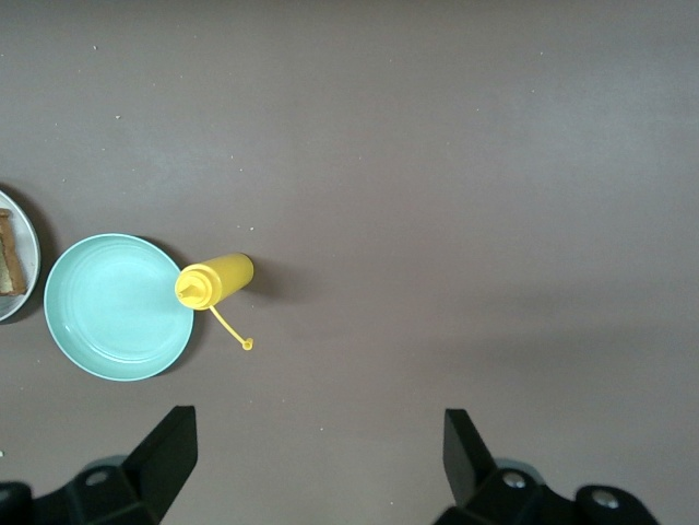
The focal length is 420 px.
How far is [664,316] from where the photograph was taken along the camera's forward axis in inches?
22.12

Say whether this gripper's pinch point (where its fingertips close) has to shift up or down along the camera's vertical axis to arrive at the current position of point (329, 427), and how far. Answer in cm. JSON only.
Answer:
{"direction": "down", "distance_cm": 16.9}

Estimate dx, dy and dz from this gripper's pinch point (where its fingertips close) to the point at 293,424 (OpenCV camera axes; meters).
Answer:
(-0.072, 0.166, 0.430)

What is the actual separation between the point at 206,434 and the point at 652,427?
62.5cm

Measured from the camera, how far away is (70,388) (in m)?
0.595

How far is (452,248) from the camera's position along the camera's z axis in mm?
556

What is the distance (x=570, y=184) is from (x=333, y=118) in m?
0.317

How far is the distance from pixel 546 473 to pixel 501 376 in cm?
16.0

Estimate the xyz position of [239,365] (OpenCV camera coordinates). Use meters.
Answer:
(-0.156, 0.140, 0.584)

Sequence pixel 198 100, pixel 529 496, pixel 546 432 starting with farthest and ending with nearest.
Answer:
1. pixel 546 432
2. pixel 198 100
3. pixel 529 496

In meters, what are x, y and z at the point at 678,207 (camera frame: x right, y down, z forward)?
(0.424, -0.074, 0.543)

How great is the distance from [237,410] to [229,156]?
348 millimetres

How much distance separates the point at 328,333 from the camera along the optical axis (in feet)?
1.883

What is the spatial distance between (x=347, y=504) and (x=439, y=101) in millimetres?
572

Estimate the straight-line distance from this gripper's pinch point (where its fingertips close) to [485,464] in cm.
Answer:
6.9

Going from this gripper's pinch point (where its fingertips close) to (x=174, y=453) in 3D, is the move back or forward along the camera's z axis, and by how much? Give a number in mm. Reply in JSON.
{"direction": "back", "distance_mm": 33}

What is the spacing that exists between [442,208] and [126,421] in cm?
53.5

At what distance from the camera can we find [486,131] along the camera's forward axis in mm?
537

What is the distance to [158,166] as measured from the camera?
1.809 ft

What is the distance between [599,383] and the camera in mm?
576

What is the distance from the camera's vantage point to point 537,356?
22.54 inches

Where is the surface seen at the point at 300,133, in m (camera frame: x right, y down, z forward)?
(-0.066, -0.167, 0.542)

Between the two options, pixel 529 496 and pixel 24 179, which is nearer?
pixel 529 496

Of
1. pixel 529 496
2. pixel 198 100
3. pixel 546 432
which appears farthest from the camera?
pixel 546 432

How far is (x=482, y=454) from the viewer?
117mm

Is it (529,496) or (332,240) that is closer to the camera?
(529,496)
